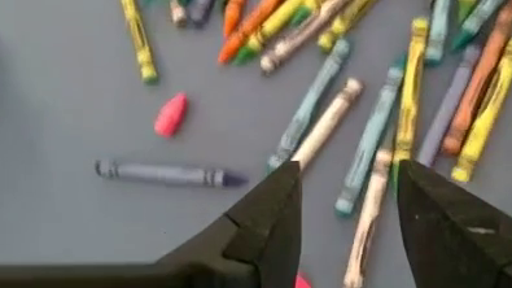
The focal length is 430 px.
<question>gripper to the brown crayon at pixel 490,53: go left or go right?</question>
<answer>right</answer>
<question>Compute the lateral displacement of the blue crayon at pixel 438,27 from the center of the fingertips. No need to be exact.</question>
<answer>right by 2 in</answer>
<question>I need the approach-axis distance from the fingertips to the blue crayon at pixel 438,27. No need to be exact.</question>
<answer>5 in</answer>
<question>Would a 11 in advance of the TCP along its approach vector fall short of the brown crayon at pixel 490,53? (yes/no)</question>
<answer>no</answer>
